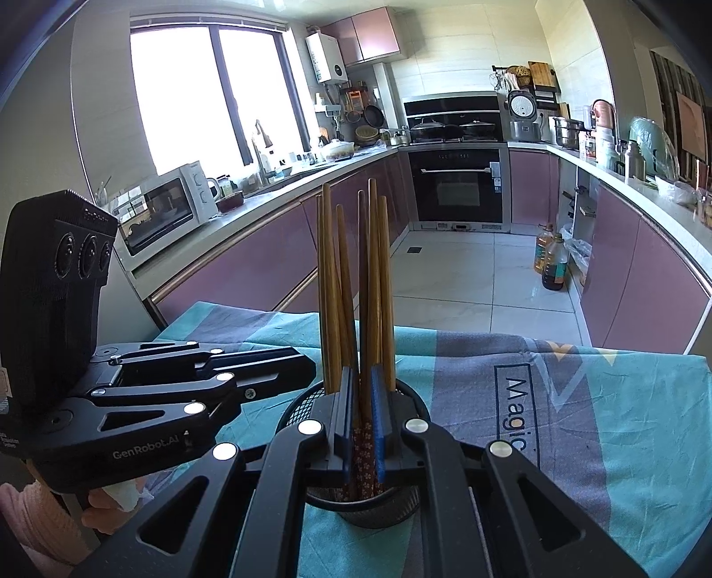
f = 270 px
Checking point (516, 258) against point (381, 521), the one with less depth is point (381, 521).
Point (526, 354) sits 24 cm from the camera.
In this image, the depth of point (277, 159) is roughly 146 cm.
